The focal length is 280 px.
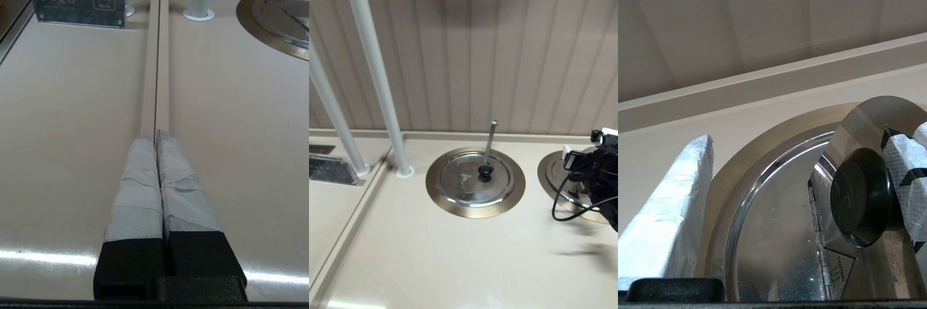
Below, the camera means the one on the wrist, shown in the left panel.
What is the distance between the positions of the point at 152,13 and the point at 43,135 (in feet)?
0.955

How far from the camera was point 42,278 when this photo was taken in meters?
0.201

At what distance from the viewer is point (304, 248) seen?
0.787 feet

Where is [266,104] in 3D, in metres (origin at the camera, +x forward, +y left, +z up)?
(0.361, -0.138, 0.062)

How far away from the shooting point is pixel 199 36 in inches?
18.30

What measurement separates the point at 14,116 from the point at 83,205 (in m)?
0.149

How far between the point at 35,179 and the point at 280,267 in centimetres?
22.4

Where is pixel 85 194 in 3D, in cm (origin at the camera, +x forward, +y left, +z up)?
(25.1, 6.3, -3.6)

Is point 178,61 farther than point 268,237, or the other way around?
point 178,61

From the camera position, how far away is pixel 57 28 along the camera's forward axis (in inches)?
17.60

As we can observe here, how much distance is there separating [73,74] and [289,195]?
0.963 feet

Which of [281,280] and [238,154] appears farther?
[238,154]

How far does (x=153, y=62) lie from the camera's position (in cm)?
36.3

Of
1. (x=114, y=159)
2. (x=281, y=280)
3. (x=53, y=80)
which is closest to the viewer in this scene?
(x=281, y=280)

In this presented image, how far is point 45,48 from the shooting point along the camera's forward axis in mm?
405

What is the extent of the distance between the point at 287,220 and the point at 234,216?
46 millimetres

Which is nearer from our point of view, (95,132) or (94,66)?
(95,132)

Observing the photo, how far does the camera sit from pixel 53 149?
28.2 centimetres

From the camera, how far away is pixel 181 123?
0.328 meters

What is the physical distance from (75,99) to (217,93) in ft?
0.596

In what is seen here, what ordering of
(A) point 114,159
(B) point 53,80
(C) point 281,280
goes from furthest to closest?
(B) point 53,80 > (A) point 114,159 > (C) point 281,280

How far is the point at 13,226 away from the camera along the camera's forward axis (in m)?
0.224

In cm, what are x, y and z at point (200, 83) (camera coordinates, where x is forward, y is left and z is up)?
(38.3, -6.1, 9.6)
